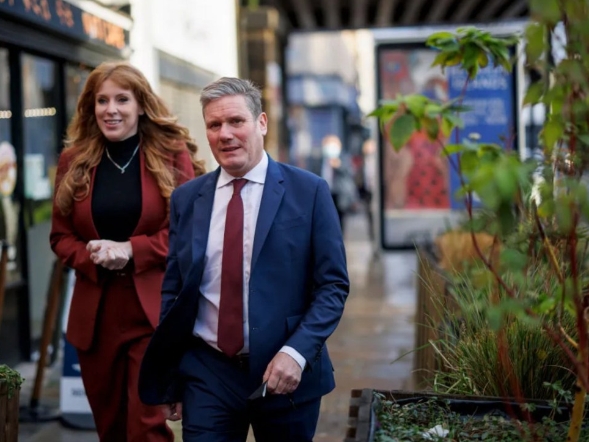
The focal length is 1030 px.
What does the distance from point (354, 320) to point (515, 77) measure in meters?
4.60

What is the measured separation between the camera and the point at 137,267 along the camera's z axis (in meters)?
4.11

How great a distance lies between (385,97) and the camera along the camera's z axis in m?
15.0

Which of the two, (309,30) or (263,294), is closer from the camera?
(263,294)

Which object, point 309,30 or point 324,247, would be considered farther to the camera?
point 309,30

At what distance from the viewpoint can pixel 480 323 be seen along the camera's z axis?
394cm

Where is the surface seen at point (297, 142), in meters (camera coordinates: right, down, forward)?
(0.12, -3.56, 46.65)

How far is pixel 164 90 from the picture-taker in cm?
1098

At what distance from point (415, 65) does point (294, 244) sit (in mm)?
11759

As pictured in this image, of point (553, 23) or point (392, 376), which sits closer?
point (553, 23)

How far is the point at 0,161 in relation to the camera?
24.9 ft

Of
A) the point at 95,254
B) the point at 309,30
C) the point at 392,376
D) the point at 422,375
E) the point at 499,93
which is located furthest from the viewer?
the point at 309,30

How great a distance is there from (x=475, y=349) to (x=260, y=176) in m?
1.04

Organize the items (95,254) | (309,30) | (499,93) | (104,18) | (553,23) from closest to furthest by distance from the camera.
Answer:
(553,23)
(95,254)
(104,18)
(499,93)
(309,30)

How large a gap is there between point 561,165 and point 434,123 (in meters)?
1.00

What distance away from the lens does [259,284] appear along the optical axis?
318 centimetres

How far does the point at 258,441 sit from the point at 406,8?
1852 centimetres

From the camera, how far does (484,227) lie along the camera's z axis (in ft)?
9.68

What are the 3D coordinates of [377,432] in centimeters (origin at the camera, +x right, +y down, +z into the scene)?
(23, 58, 286)

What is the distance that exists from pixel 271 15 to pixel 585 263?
11689mm

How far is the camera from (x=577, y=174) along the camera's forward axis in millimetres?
2911

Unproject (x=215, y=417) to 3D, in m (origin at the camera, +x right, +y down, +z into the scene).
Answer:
(-0.25, 0.61, 3.21)

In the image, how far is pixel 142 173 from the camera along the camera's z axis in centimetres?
426
